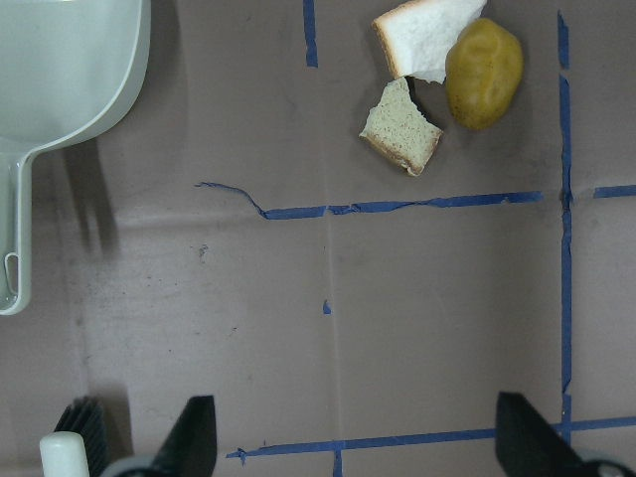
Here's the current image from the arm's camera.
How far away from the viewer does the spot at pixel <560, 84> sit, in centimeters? Depth: 43.8 cm.
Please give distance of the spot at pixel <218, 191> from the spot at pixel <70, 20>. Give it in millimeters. They're about 204 mm apart.
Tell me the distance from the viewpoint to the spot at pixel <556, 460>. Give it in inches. The depth is 4.3 in.
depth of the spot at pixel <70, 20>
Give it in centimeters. 42.1 cm.
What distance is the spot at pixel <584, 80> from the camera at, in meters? I'd say 0.438 m.
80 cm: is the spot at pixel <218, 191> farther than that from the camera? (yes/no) no
